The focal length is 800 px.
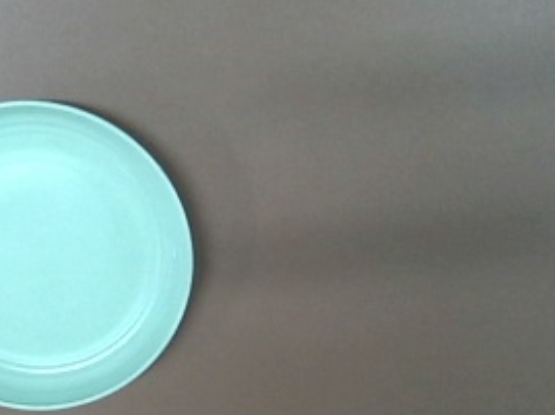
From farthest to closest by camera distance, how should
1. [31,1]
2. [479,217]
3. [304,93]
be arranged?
[479,217]
[304,93]
[31,1]

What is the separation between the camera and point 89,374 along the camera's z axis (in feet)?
1.669

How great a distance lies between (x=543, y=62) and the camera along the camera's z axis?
1.731ft

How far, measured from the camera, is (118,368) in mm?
507

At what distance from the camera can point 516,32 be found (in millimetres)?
521

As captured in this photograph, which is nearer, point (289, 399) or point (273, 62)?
point (273, 62)

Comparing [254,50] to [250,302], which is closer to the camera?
[254,50]

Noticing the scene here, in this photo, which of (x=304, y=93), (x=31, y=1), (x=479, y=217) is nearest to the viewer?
(x=31, y=1)

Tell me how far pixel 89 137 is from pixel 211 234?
101 millimetres

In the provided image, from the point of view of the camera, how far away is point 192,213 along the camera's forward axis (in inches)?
20.21

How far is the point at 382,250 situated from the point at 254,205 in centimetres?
8.9

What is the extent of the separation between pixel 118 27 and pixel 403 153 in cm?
19.3

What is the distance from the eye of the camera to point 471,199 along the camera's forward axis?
1.769 feet

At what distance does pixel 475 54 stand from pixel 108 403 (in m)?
0.323

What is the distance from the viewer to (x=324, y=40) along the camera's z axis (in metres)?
0.504

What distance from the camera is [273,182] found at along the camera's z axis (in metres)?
0.517

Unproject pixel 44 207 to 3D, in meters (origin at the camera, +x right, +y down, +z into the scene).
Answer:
(-0.147, -0.001, 0.492)

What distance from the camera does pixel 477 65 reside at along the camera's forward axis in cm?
52.2

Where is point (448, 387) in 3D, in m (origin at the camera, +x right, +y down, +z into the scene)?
(0.115, 0.124, 0.566)

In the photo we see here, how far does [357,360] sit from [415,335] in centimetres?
4.1

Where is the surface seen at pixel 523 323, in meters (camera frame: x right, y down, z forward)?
(0.160, 0.078, 0.563)

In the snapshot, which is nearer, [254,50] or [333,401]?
[254,50]

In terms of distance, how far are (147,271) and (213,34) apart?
152 mm
